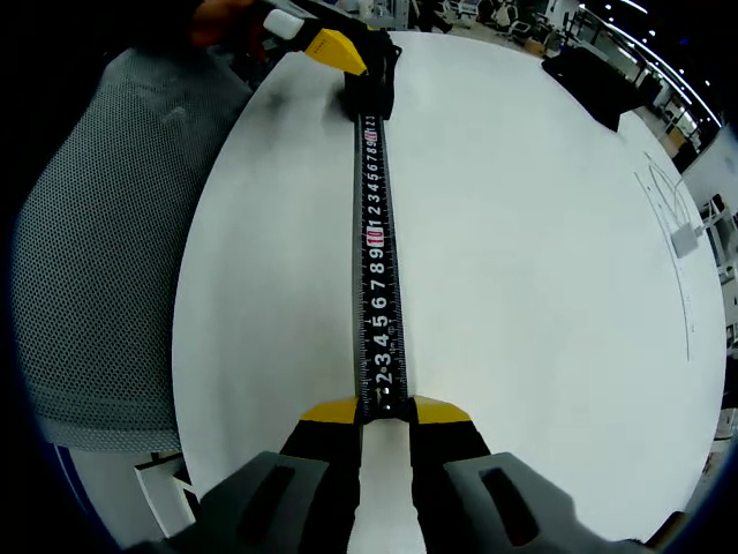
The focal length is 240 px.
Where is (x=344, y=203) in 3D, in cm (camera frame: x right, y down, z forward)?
(-2.5, -5.6, 16.4)

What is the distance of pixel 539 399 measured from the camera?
120 millimetres

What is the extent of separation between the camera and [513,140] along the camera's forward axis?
0.187 meters

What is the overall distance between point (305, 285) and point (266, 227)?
0.184ft

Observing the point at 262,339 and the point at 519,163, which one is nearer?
the point at 262,339

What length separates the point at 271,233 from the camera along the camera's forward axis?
15.9 cm

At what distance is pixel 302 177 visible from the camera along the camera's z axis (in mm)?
173

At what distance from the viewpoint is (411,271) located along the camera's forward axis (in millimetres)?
147

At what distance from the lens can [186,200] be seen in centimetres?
17.6

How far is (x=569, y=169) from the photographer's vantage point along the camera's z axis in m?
0.178

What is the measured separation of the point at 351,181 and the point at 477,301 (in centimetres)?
12.2

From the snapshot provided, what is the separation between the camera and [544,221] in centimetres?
15.8

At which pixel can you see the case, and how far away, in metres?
[369, 84], 0.156 metres

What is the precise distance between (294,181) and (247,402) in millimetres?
163

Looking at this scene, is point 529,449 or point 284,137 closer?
point 529,449

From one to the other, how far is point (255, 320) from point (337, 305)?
0.181ft

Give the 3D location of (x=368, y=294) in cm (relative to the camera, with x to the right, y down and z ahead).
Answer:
(-0.6, 0.6, 12.9)

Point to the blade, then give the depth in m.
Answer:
[376,277], 0.133 m

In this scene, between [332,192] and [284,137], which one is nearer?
[332,192]
